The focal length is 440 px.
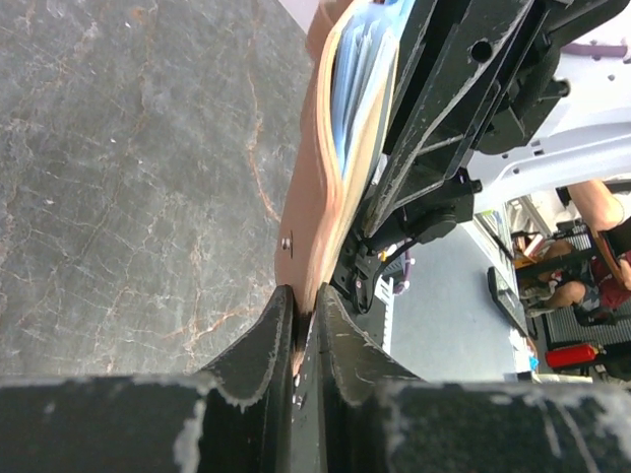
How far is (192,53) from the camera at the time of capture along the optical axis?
0.424 meters

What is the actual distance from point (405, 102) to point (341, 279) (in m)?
0.304

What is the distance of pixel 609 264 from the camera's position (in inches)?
118.93

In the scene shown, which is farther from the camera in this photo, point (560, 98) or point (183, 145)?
point (183, 145)

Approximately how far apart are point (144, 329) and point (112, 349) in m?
0.025

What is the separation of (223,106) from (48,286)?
0.248 m

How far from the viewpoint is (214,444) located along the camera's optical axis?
0.104 feet

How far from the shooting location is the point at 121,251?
0.963 feet

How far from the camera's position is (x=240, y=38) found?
0.498 metres

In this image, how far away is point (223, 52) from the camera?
0.462 meters

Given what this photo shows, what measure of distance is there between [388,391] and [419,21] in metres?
0.167

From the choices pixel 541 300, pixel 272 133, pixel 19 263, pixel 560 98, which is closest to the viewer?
pixel 19 263

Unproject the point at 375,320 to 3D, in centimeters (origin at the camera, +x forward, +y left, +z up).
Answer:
(49.3, -6.7, -9.4)

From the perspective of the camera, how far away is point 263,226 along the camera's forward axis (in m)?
0.411

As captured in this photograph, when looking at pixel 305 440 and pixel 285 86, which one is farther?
pixel 285 86

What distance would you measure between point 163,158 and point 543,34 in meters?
0.276

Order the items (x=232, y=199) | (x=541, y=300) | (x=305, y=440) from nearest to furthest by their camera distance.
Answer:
(x=305, y=440)
(x=232, y=199)
(x=541, y=300)

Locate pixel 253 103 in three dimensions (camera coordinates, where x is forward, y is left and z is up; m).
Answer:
(0.472, 0.067, 0.144)

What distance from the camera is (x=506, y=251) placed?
39.62 inches

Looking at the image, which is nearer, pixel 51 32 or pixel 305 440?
pixel 305 440

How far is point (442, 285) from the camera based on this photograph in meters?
0.673

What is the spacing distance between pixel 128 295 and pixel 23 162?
0.103 m

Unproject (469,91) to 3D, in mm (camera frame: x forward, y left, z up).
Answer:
(192, -68, 63)
